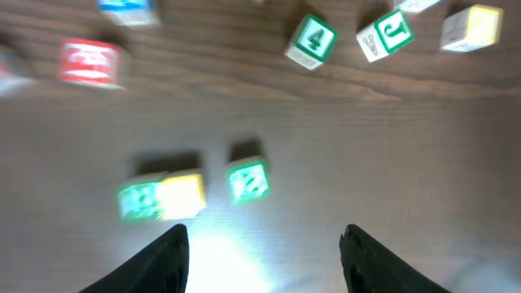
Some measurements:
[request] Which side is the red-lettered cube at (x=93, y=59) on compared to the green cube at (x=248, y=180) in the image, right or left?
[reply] left
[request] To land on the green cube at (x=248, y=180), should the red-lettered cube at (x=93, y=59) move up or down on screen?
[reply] down
